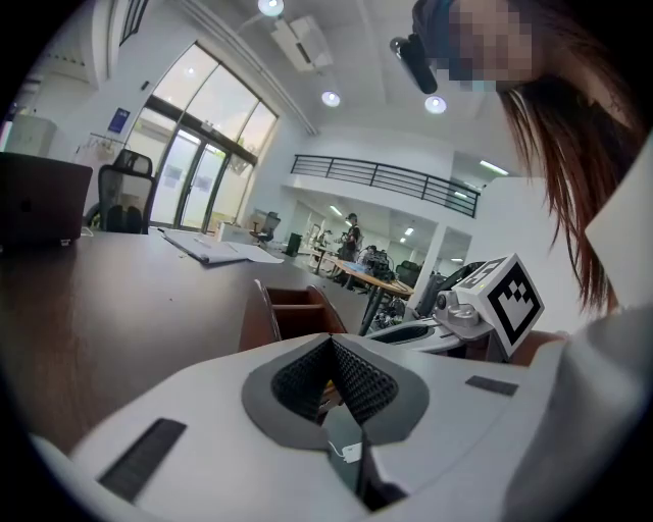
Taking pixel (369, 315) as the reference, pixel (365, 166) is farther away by 243 centimetres.
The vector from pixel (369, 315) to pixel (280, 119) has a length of 559 centimetres.
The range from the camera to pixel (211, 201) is 326 centimetres.
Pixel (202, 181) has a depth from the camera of 285 centimetres.
